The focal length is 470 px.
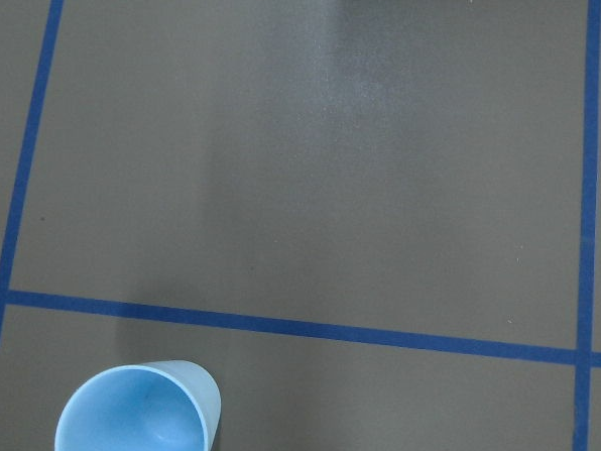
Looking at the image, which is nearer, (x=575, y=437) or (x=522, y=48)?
(x=575, y=437)

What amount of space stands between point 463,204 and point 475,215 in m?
0.011

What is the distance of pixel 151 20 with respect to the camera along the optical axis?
1.134 feet

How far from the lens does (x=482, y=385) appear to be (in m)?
0.309

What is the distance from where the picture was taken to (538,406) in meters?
0.307

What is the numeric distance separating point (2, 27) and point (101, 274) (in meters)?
0.204

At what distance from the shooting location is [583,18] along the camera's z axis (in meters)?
0.334

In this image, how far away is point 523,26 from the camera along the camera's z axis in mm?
335

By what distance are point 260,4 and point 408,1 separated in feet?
0.358

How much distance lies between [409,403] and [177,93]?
270mm

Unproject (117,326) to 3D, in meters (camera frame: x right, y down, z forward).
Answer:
(-0.126, 0.070, 0.322)

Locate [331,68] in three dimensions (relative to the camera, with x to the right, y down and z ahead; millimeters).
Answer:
(22, -114, 337)

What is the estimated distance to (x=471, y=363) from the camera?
31.1cm

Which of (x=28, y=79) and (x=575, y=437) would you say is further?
(x=28, y=79)

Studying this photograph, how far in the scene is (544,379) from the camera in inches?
12.14

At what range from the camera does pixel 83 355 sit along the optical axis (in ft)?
1.054

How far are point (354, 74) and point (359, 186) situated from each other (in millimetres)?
82

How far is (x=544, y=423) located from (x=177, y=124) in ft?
1.061

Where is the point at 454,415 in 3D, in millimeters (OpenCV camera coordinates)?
(102, 126, 308)

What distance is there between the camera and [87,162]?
1.102 ft

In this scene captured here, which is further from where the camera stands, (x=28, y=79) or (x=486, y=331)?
(x=28, y=79)
